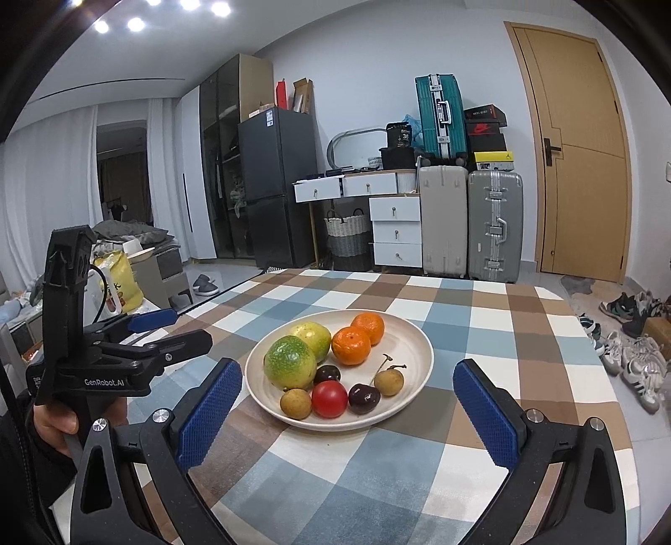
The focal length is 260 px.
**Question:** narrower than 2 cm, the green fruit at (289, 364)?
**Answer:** no

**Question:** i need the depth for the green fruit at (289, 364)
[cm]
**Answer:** roughly 21.0 cm

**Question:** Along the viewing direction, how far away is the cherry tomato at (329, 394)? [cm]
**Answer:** roughly 20.0 cm

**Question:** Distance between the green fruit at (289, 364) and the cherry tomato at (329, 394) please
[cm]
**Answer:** roughly 4.3 cm

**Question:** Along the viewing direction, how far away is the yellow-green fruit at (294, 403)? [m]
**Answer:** roughly 0.195 m

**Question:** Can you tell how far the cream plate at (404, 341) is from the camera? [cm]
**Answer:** roughly 29.8 cm

